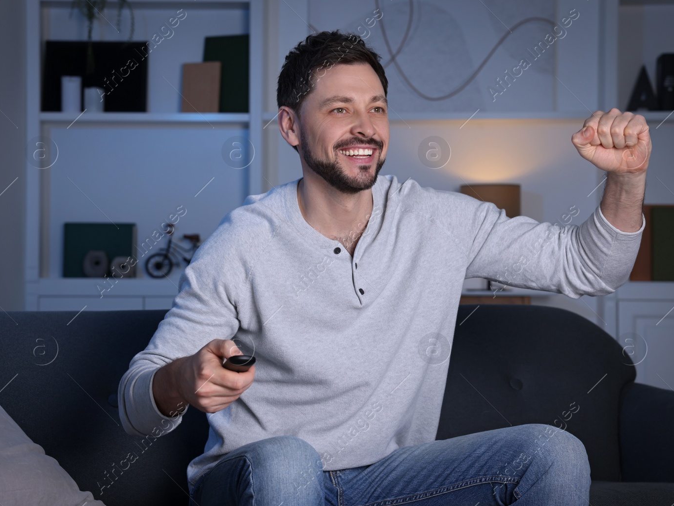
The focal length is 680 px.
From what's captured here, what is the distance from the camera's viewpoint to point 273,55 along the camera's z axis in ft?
10.4

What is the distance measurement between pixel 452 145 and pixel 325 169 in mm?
1855

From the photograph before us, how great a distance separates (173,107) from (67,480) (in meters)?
2.28

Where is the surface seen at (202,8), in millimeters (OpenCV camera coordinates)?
(-636, -1155, 3210)

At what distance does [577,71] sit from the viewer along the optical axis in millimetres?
3157

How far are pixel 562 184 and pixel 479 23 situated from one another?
85 cm

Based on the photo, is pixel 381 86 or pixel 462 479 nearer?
pixel 462 479

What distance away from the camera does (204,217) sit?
326cm

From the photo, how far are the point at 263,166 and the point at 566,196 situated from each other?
4.69ft

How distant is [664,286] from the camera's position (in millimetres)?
2979

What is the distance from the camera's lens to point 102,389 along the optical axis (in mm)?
1467

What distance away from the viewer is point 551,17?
3.14 metres

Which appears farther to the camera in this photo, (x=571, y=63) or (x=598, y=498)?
(x=571, y=63)

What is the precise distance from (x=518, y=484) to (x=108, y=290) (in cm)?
233

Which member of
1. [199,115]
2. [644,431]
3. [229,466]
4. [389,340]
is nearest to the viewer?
[229,466]

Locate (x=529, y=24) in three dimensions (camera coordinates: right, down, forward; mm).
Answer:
(894, -1057, 3148)

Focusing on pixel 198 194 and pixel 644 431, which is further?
pixel 198 194

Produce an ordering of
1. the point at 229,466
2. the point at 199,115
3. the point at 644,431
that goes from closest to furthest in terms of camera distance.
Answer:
the point at 229,466, the point at 644,431, the point at 199,115

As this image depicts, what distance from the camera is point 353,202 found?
1.45 meters

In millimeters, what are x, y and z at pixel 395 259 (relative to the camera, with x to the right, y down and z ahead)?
(120, 14, 1391)

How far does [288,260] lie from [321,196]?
18 cm

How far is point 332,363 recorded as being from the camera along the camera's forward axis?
1.28 meters

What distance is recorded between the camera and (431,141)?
3.20 m
